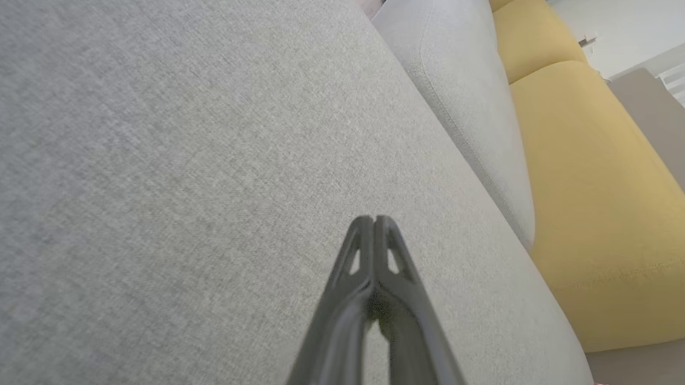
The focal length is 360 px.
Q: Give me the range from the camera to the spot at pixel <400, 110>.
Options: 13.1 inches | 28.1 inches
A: 13.1 inches
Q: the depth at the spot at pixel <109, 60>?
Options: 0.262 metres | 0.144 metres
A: 0.144 metres
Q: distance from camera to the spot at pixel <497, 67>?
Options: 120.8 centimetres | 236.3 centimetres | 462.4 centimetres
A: 120.8 centimetres
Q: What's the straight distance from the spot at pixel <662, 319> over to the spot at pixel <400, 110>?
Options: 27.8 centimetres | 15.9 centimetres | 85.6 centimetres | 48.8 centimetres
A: 85.6 centimetres
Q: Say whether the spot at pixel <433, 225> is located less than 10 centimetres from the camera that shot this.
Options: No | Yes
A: No
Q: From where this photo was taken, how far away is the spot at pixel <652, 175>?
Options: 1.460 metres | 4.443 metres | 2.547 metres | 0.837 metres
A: 0.837 metres
